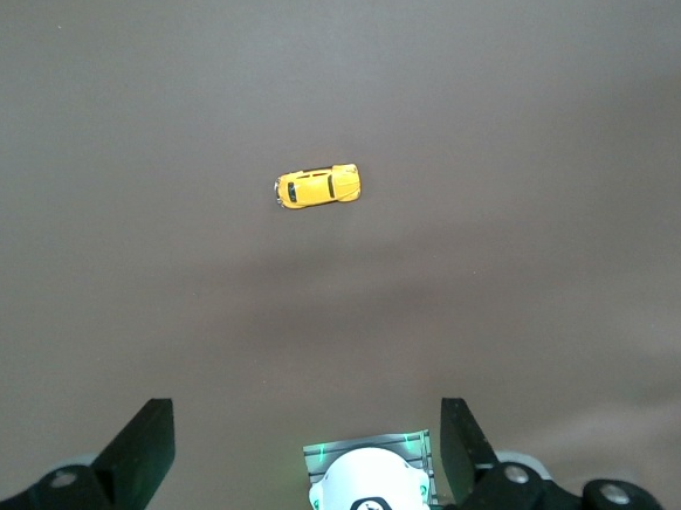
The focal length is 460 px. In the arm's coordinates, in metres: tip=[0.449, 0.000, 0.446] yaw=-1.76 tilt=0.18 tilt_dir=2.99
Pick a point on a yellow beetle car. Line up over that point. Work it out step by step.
Yellow beetle car: at (314, 187)
Where the gripper would land: (325, 194)
Offset right in the picture ≈ -0.014 m
Offset up in the picture ≈ 0.010 m
Picture right, in the arm's axes = (cos(yaw), sin(yaw)) = (cos(-1.76), sin(-1.76)) = (-0.188, -0.982)
Picture up, in the arm's axes = (-sin(yaw), cos(yaw)) = (0.982, -0.188)
Move = offset right × picture right + offset up × picture up = -0.014 × (-0.188, -0.982) + 0.010 × (0.982, -0.188) = (0.012, 0.012) m
New position = tip + move = (0.449, 0.000) + (0.012, 0.012) = (0.461, 0.012) m
Length of the move = √(0.012² + 0.012²) = 0.017 m
Lined up before moving (within 0.02 m)? 0.017 < 0.02, so yes
